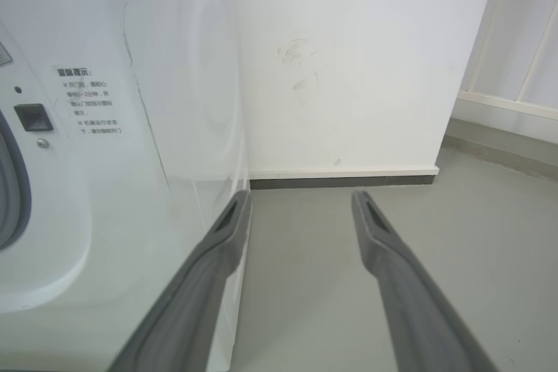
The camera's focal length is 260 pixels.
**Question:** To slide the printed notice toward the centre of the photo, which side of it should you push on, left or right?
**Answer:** left

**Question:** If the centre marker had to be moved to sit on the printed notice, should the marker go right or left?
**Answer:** left

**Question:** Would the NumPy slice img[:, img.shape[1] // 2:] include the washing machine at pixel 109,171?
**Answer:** no

